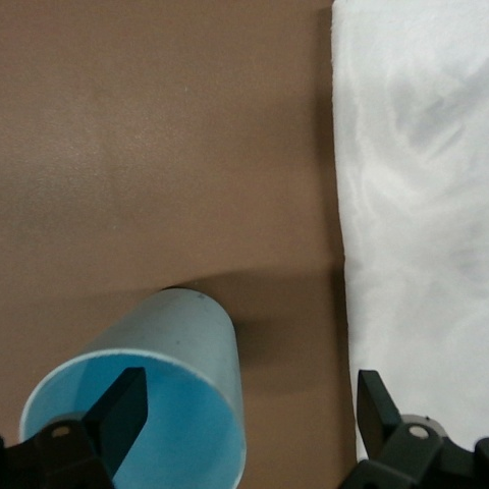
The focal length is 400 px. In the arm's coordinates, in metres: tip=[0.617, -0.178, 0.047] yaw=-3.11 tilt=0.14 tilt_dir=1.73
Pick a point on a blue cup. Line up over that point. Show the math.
Blue cup: at (156, 391)
Spot straight below the gripper: (251, 398)
Offset right in the image ≈ -0.053 m
Offset up in the image ≈ -0.020 m
Image right, in the arm's axes = (cos(yaw), sin(yaw)) = (cos(-3.11), sin(-3.11)) = (-1.000, -0.032)
Image up, in the arm's axes = (-sin(yaw), cos(yaw)) = (0.032, -1.000)
Move = offset right × image right + offset up × image up = -0.053 × (-1.000, -0.032) + (-0.020) × (0.032, -1.000) = (0.052, 0.022) m
Target = tip + move = (0.617, -0.178) + (0.052, 0.022) = (0.669, -0.156) m
Length of the move = √(0.052² + 0.022²) = 0.056 m
Lined up before the move (within 0.02 m)? 0.056 ≥ 0.02, so no
